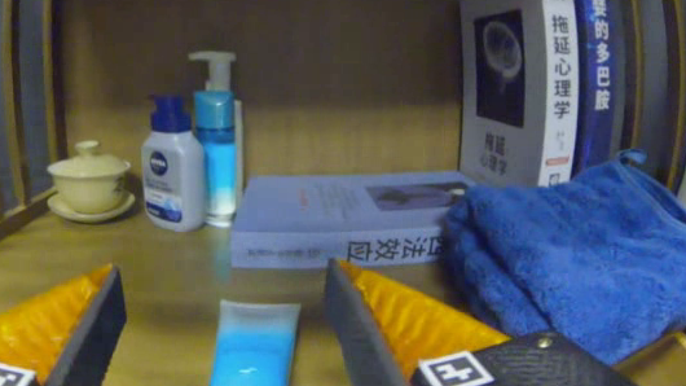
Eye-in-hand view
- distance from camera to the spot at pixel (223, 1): 38 cm
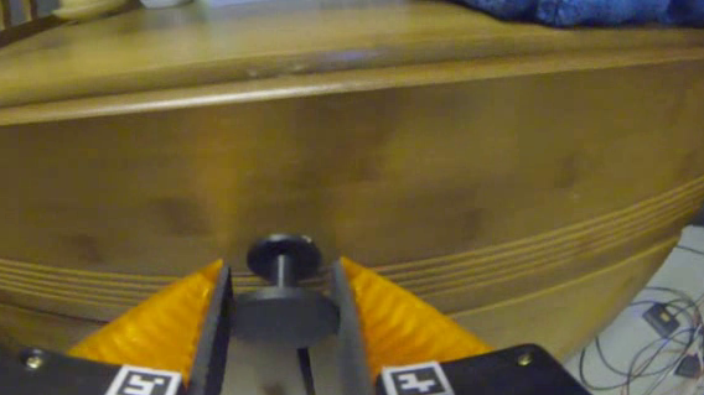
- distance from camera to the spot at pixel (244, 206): 13 cm
